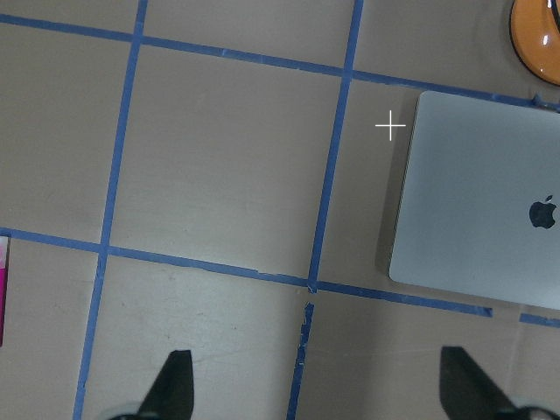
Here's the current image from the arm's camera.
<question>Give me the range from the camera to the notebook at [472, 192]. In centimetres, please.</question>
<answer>45.0</answer>
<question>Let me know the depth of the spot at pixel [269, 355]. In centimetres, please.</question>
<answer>46.4</answer>
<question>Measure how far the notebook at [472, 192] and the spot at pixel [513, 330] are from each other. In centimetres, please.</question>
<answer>16.5</answer>
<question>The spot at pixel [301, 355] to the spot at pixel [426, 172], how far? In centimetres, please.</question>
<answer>25.0</answer>
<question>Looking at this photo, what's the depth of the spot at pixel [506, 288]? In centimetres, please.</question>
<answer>45.1</answer>
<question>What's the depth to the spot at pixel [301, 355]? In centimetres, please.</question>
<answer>46.4</answer>
